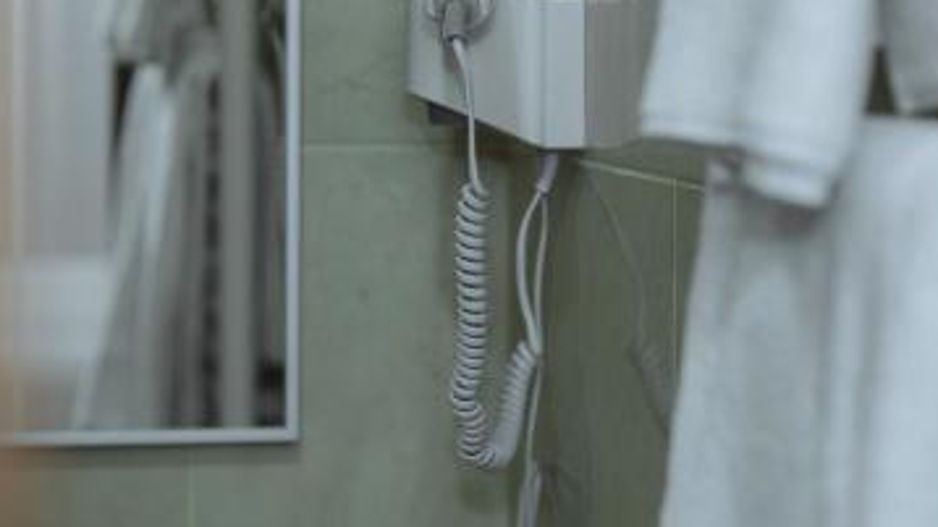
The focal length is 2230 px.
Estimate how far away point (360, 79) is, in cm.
184.7
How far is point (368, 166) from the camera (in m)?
1.851
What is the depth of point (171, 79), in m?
1.779
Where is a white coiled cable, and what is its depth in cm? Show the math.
Position in the image: (475, 310)
Edges: (459, 38), (496, 468)
Apparent size = √((496 - 459)² + (468 - 38)²) = 432 px
True size ≈ 33.5 cm
Depth = focal length · true size / apparent size = 2230 · 33.5 / 432 = 172.9 cm
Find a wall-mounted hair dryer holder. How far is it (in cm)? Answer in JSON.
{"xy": [520, 27], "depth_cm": 163.9}
